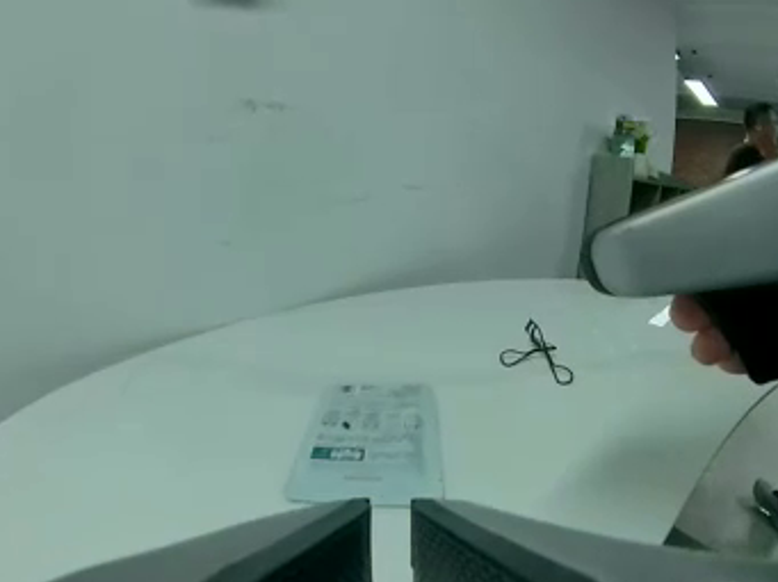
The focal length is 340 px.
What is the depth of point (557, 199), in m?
0.85
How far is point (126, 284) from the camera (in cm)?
39.4
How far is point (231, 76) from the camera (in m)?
0.38
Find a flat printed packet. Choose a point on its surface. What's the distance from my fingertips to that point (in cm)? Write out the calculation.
Where the fingertips would meet: at (412, 488), depth ≈ 11.0 cm
Flat printed packet: at (366, 441), depth ≈ 27.5 cm
Forward = object depth − fingertip depth = 27.5 − 11.0 = 16.5 cm
Right of the fingertips ≈ -2.6 cm
Down from the fingertips ≈ 3.8 cm
Straight-line distance = √(forward² + right² + down²) = √(16.5² + (-2.6)² + 3.8²) = 17.1 cm
